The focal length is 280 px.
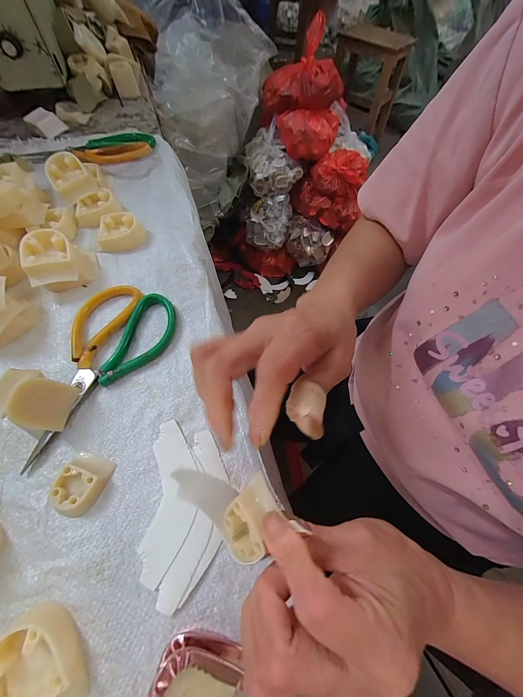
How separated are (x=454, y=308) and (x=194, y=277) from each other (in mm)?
263

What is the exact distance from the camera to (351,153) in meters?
1.033

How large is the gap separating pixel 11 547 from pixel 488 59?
47.6cm

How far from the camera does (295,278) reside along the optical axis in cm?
126.2

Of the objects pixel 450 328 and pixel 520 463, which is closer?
pixel 520 463

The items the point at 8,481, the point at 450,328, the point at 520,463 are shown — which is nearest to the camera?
the point at 520,463

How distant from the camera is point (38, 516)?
0.714 feet

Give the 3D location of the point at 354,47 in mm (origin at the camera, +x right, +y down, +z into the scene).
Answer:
(539, -1753, 1602)

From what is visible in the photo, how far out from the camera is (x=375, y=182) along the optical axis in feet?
0.890

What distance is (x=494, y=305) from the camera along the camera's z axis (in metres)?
0.175

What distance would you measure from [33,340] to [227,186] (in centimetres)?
97.8

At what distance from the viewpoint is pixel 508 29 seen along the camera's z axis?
16.6cm

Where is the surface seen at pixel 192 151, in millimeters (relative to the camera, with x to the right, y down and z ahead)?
(-220, -627, 874)

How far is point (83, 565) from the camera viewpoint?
205mm

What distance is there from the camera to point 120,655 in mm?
186

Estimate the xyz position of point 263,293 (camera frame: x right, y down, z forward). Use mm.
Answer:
(10, -246, 1221)

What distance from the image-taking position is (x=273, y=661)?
0.109 metres

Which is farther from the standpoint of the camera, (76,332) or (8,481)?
(76,332)

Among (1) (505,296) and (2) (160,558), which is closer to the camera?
(1) (505,296)

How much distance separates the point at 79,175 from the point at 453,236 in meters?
0.425

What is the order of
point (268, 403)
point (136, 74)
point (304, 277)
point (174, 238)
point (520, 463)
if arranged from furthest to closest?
point (304, 277) → point (136, 74) → point (174, 238) → point (520, 463) → point (268, 403)

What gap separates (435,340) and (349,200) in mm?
1050

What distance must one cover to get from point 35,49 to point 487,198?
61.7cm
